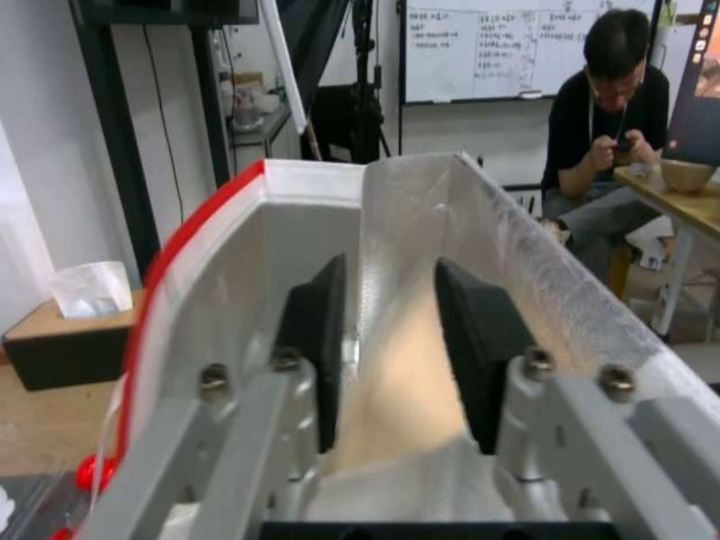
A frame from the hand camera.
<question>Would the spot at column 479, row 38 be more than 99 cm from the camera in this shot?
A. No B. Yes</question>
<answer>B. Yes</answer>
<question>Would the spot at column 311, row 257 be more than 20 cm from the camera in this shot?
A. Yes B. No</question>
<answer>A. Yes</answer>
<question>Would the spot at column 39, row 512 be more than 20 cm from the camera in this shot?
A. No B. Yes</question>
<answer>B. Yes</answer>
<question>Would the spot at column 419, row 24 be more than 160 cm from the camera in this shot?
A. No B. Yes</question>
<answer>B. Yes</answer>
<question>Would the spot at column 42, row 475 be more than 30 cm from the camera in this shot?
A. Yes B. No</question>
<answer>A. Yes</answer>
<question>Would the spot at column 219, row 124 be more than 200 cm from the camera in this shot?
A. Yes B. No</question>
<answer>B. No</answer>
